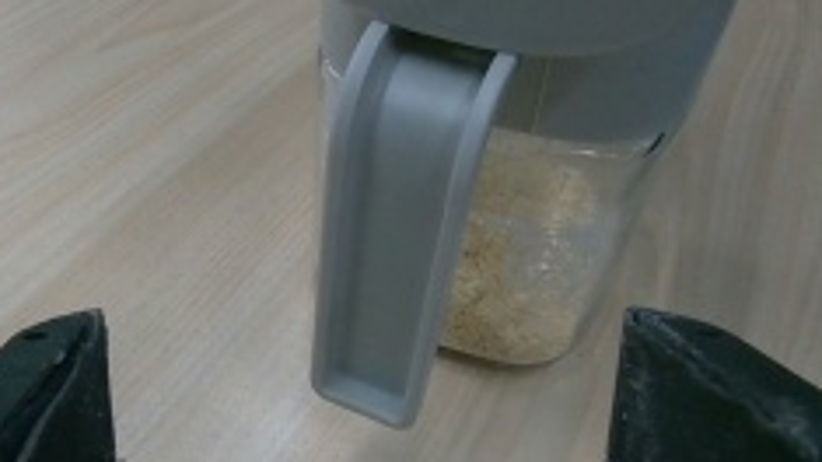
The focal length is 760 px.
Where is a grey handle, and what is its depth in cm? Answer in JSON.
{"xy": [424, 85], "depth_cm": 11.1}
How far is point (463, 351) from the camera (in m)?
0.179
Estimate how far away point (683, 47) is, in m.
0.124
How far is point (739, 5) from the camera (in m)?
0.312
